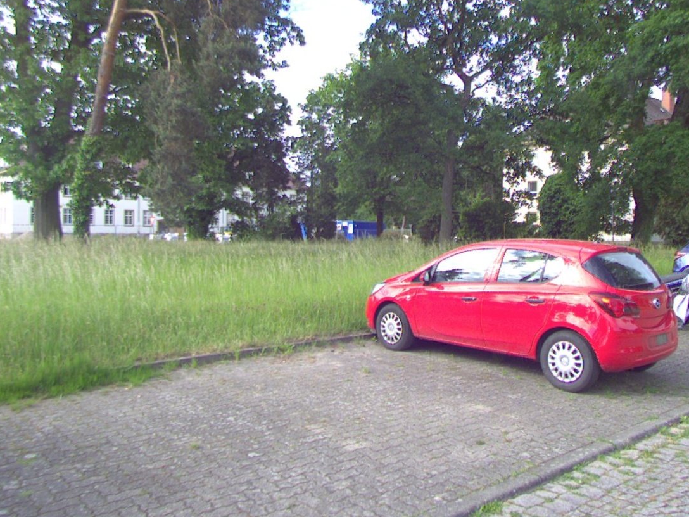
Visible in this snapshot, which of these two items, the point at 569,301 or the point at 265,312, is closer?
the point at 569,301

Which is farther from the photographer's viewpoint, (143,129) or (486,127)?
(486,127)

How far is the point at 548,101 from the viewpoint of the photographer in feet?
89.5

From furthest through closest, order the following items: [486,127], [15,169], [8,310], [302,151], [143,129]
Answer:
[302,151] > [486,127] > [143,129] > [15,169] > [8,310]

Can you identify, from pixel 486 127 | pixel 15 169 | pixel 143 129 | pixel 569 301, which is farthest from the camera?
pixel 486 127

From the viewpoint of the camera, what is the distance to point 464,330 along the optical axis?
7.39m

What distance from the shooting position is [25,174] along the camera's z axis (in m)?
25.3

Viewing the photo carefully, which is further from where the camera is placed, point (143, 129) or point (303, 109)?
point (303, 109)

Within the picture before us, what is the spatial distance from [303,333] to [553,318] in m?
3.34

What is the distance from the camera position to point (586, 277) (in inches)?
250

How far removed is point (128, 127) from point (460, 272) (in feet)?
84.5

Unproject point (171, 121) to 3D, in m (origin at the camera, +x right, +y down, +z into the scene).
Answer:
(-5.92, -4.53, 21.46)

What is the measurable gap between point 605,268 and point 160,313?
5438 millimetres

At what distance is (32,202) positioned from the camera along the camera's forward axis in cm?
2787

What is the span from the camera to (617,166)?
33.5 m

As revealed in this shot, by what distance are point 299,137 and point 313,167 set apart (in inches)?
111

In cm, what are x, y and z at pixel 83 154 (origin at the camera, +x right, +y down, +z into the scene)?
(-1010, -386, 2441)

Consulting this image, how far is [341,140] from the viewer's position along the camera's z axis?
53149mm

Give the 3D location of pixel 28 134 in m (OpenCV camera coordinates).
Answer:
(-13.90, -5.25, 27.66)

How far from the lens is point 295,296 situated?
372 inches

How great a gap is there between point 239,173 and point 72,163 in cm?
2947

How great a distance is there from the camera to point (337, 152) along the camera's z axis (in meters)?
49.8

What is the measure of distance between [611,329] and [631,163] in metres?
29.6
